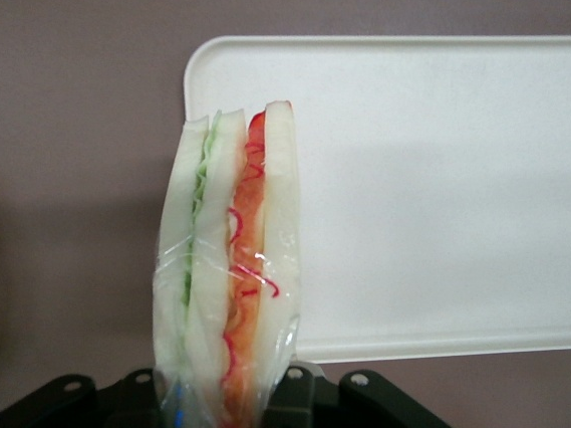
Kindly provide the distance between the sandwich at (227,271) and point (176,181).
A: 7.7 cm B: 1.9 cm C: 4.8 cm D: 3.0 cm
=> C: 4.8 cm
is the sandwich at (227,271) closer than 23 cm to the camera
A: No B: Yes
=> B: Yes
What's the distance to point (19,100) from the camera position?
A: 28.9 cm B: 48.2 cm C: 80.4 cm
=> A: 28.9 cm
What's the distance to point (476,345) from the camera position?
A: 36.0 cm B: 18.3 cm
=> A: 36.0 cm
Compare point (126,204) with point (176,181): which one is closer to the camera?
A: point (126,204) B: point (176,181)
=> B: point (176,181)
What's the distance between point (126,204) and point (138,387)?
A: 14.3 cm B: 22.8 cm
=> B: 22.8 cm
